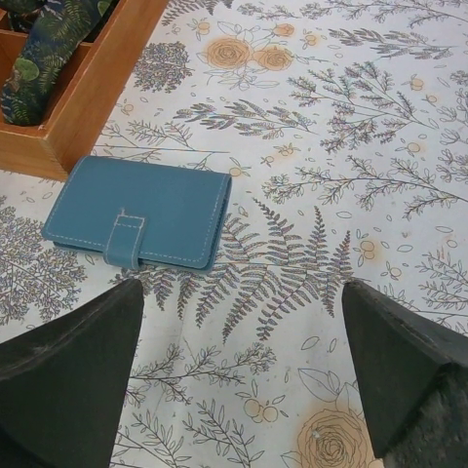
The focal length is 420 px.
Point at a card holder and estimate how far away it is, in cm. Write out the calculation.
Position in the image: (137, 212)
Opposite edges: (54, 204), (221, 227)
Size in the image = √((221 - 54)² + (227 - 204)²) = 169 px
True size ≈ 10.7 cm
Distance = focal length · true size / size in the image = 420 · 10.7 / 169 = 26.6 cm
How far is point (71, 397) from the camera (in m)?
0.090
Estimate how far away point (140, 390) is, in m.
0.237
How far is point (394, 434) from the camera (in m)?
0.099
